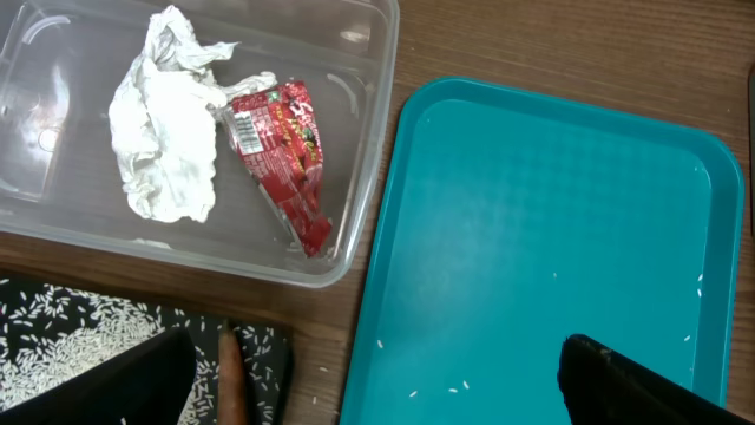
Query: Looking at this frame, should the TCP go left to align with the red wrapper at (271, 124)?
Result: Yes.
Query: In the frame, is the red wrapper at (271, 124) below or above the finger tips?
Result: In the frame, the red wrapper at (271, 124) is above the finger tips.
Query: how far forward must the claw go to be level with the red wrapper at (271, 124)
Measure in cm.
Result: 22.5 cm ahead.
